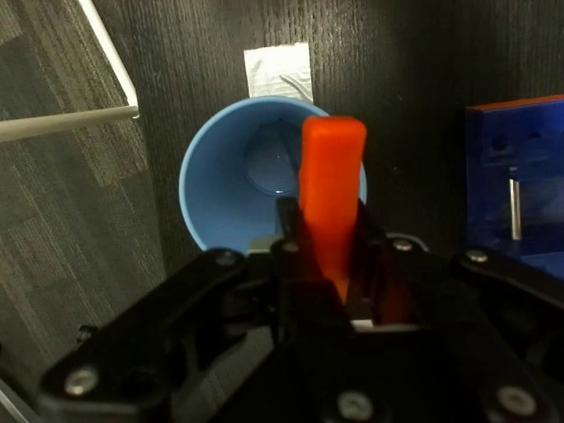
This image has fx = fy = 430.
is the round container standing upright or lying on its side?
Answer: upright
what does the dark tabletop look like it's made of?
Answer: dark wood or a wood-look laminate
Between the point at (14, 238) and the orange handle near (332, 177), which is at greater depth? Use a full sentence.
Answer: Given the point at (14, 238) and the orange handle near (332, 177), the farther one from the lens is the point at (14, 238).
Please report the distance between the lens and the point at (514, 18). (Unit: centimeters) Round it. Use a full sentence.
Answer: Along the camera's viewing axis, the point at (514, 18) is 33cm out.
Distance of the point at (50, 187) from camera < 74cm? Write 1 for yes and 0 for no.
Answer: 0
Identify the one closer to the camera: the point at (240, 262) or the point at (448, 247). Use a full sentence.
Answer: Measured from the camera, the closer of the point at (240, 262) and the point at (448, 247) is the point at (240, 262).
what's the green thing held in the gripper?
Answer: it's not green, it's an orange-red oblong object
